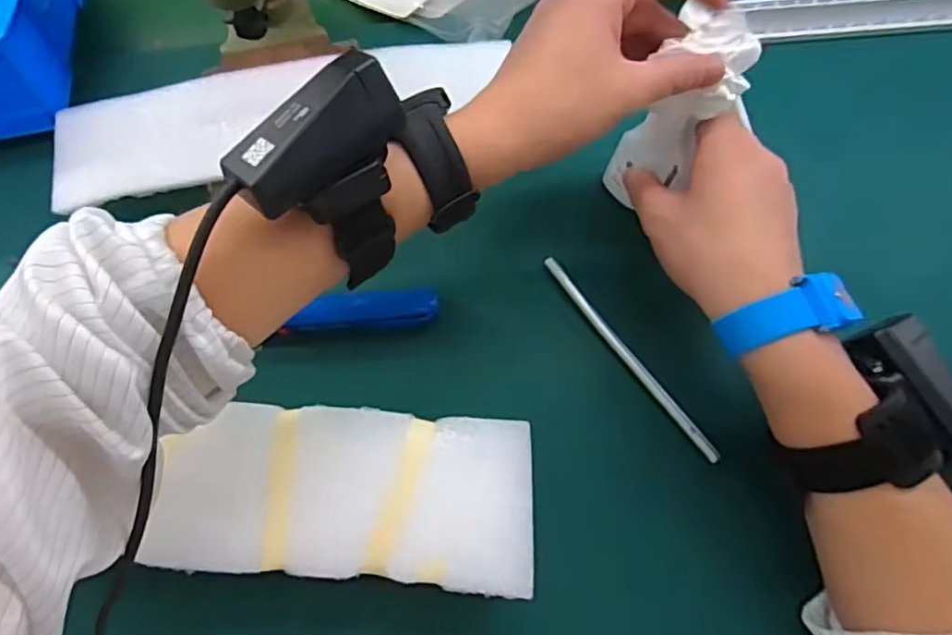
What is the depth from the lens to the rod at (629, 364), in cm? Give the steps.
Edges: (544, 259), (717, 463)
Physical size across the line of sight: about 16.5 cm
Size in the image = sqrt((717 - 544)^2 + (463 - 259)^2) = 267 px
Focal length: about 610 px
Distance = focal length * physical size / size in the image = 610 * 16.5 / 267 = 37.7 cm
